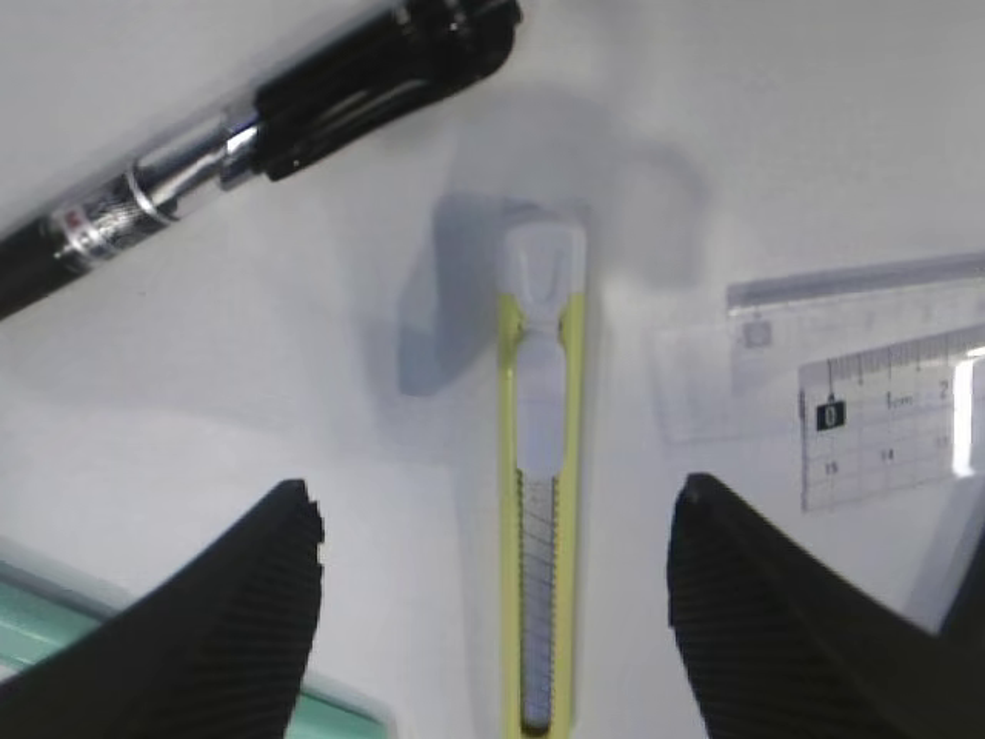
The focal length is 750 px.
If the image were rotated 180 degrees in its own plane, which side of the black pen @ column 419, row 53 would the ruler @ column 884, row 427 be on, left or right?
left
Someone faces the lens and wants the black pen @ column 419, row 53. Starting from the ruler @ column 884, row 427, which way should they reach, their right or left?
right
